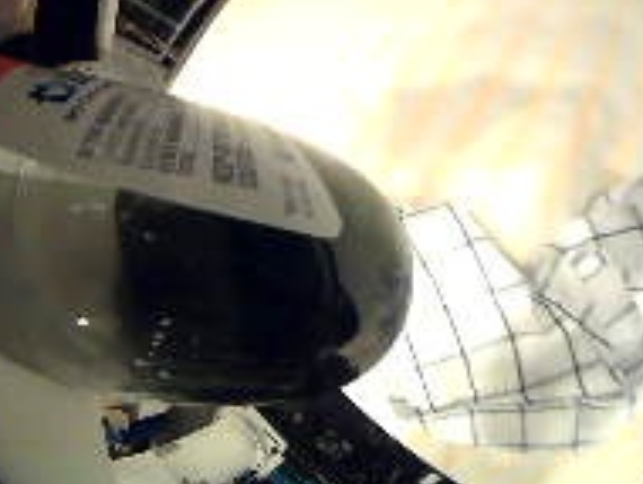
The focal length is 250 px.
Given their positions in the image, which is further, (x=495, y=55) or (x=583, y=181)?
(x=495, y=55)

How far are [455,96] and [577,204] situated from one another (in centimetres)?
21.4

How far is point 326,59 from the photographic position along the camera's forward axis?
0.420m

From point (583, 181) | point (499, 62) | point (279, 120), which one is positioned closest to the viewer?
point (583, 181)

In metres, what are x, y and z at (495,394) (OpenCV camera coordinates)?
(0.182, 0.179, 0.221)

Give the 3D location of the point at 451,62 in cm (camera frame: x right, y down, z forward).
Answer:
(18.3, -26.1, 28.3)

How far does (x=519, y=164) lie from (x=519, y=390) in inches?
10.32

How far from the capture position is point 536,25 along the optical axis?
20.2cm

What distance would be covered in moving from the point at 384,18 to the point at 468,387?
602mm

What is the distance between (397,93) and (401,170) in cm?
12.8

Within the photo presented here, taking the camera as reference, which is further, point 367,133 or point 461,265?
point 367,133

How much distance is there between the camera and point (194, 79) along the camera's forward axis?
2.484 ft

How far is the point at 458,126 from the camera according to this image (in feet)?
0.910

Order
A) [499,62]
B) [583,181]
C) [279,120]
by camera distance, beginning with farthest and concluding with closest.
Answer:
[279,120] > [499,62] > [583,181]

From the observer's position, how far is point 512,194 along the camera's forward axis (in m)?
0.237

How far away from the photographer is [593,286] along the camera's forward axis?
167 mm

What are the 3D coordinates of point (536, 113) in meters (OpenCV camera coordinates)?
(0.261, -0.154, 0.217)

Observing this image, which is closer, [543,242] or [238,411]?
[543,242]

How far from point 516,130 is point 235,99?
610 mm

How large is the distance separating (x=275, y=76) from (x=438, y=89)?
1.207 feet

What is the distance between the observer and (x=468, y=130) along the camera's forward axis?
270mm

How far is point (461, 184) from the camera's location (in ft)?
0.896

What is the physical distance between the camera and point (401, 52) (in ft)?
1.091
